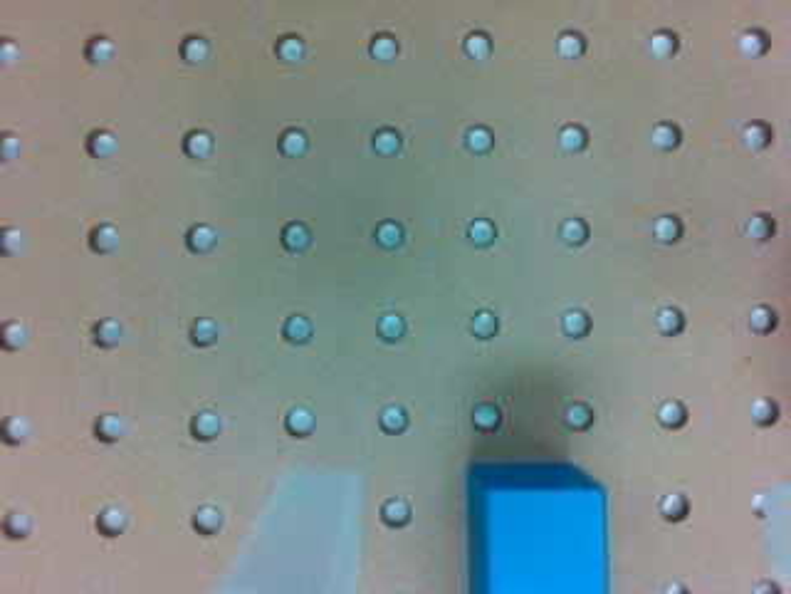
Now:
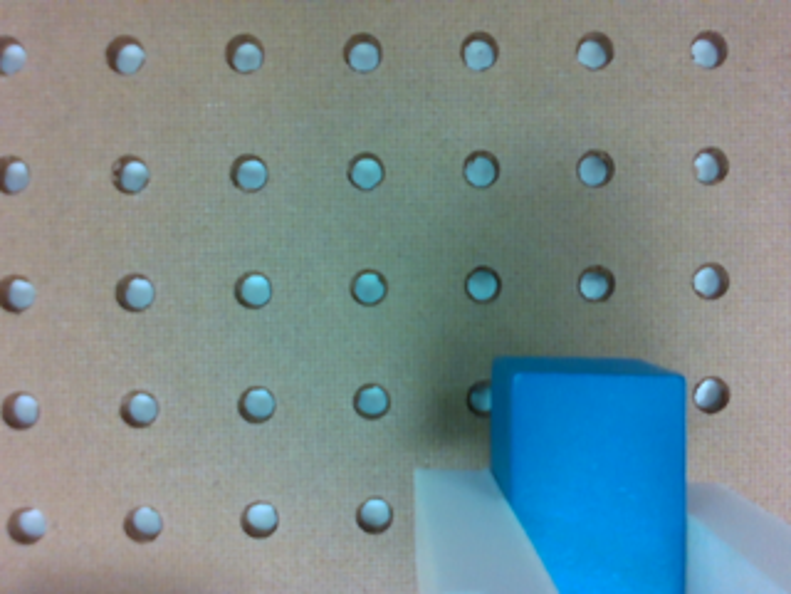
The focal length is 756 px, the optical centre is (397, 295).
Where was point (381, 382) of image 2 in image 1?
[405, 497]
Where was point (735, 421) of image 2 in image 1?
[694, 529]
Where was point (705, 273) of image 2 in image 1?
[668, 406]
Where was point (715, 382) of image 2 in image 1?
[679, 496]
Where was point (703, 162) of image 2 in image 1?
[665, 316]
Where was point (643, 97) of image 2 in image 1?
[616, 267]
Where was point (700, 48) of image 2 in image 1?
[662, 225]
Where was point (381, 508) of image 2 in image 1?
out of view
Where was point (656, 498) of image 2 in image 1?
out of view
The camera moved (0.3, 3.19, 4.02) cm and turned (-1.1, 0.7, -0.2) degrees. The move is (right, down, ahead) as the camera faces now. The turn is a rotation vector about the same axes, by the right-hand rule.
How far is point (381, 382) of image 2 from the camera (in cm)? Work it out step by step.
Match in image 1: (405, 497)
Lens distortion: small
Without the rotation = (405, 497) rotated by (1.1, -0.7, 0.2) degrees = (395, 482)
Parallax in y = 482 - 382 = 100 px
Pixels from centre = 482 - 295 = 187 px
Depth = (focal length * move down - pixels from centre * move ahead) / parallax = (756 * 3.19 - 187 * 4.02) / 100 = (2411.64 - 751.74) / 100 = 1659.9 / 100 = 16.6 cm
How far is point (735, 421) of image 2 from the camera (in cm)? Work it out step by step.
Match in image 1: (694, 529)
Lens distortion: small
Without the rotation = (694, 529) rotated by (1.1, -0.7, 0.2) degrees = (681, 513)
Parallax in y = 513 - 421 = 92 px
Pixels from centre = 513 - 295 = 218 px
Depth = (focal length * move down - pixels from centre * move ahead) / parallax = (756 * 3.19 - 218 * 4.02) / 92 = (2411.64 - 876.36) / 92 = 1535.28 / 92 = 16.7 cm
